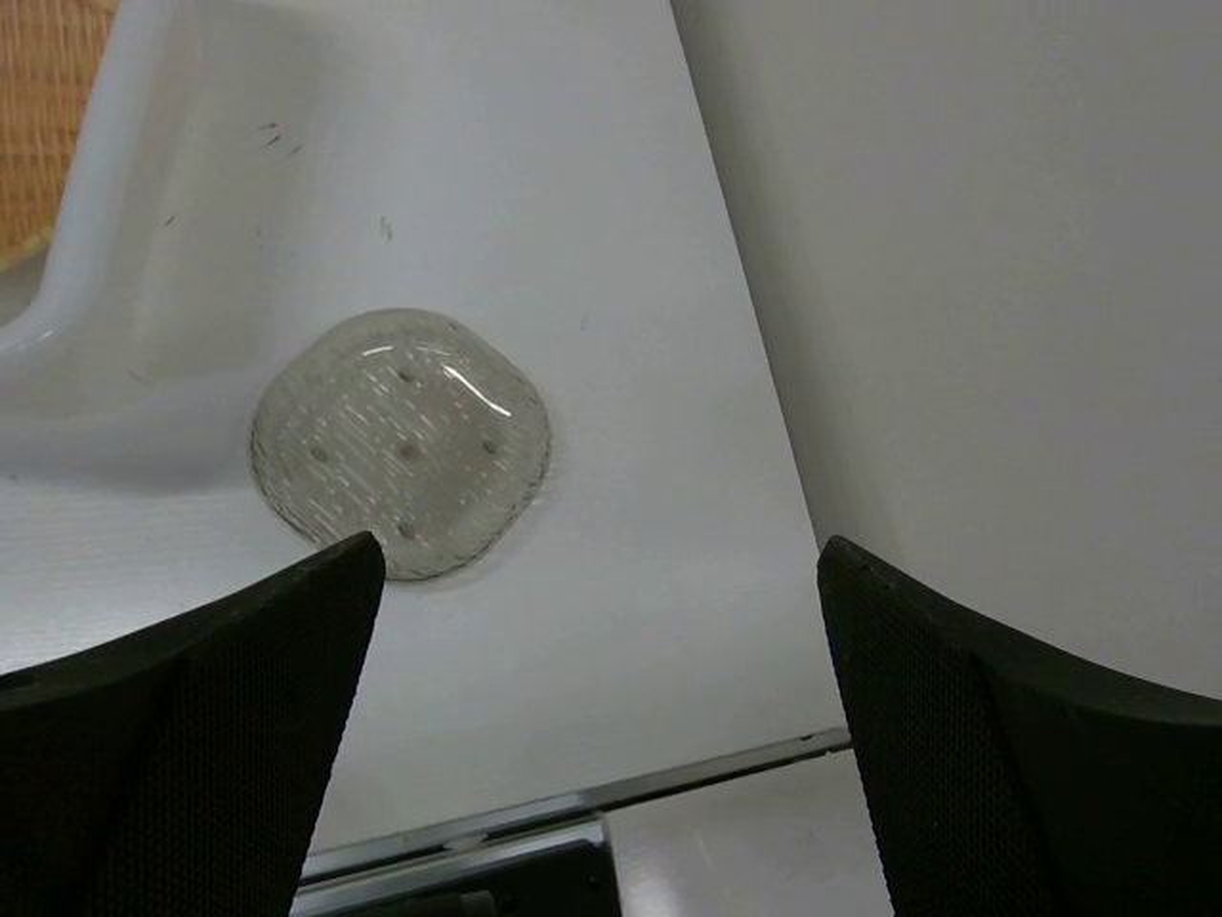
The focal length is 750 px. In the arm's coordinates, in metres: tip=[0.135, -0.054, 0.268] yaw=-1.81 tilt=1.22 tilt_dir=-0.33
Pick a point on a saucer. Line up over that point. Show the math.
Saucer: pixel (401, 444)
Where the gripper would land: (500, 654)
Error right in the image ~ -0.060 m
Error up in the image ~ 0.109 m
Image right, in the arm's axes = (cos(yaw), sin(yaw)) = (cos(-1.81), sin(-1.81)) = (-0.237, -0.972)
Image up, in the arm's axes = (-sin(yaw), cos(yaw)) = (0.972, -0.237)
Move = error right * image right + error up * image up = -0.060 * (-0.237, -0.972) + 0.109 * (0.972, -0.237) = (0.120, 0.032) m
New position = tip + move = (0.135, -0.054) + (0.120, 0.032) = (0.255, -0.022) m
Distance to move = sqrt(0.120**2 + 0.032**2) = 0.124 m
Lined up already (within 0.02 m)? 0.124 >= 0.02, so no
